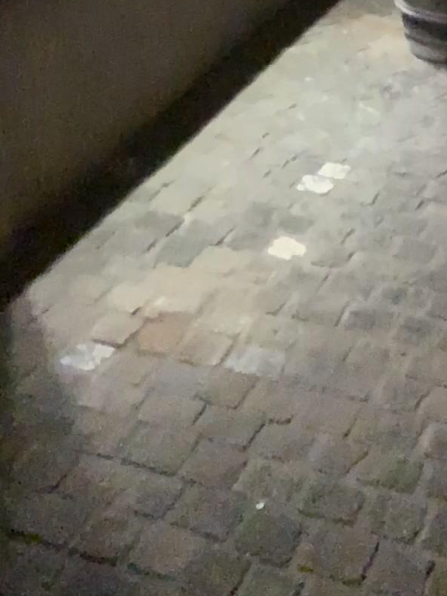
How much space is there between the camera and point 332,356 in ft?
7.80

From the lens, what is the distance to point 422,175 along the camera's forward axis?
3.08 m

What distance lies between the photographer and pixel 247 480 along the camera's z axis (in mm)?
2059

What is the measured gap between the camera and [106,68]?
313cm

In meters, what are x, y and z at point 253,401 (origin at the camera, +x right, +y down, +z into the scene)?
(0.06, 0.19, 2.25)

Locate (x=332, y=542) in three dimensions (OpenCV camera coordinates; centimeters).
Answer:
(17, 39, 192)

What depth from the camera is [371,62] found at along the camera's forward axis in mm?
3814

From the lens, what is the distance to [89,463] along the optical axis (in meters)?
2.10

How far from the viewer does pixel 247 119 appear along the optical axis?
3.42m

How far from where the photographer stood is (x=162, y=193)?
3018 mm

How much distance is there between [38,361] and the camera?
93.1 inches
